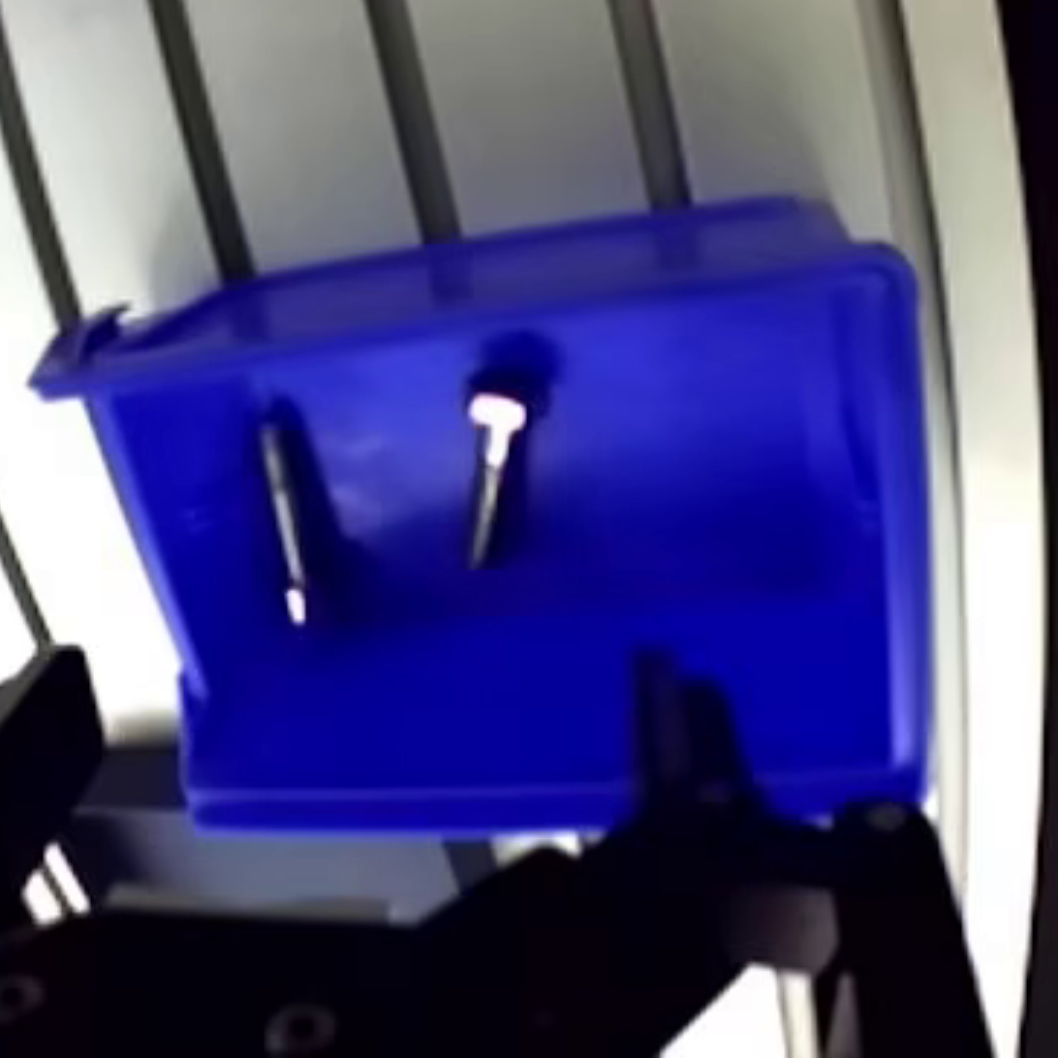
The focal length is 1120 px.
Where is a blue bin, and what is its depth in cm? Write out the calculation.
Pixel: (393, 707)
Opposite edges: (469, 244), (503, 830)
Size in pixels = √((503 − 469)² + (830 − 244)²) = 587 px
Physical size ≈ 11.8 cm
Depth = focal length × physical size ÷ size in pixels = 1120 × 11.8 ÷ 587 = 22.5 cm
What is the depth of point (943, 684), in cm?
27.0
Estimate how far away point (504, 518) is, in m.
0.261
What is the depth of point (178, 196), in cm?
23.8
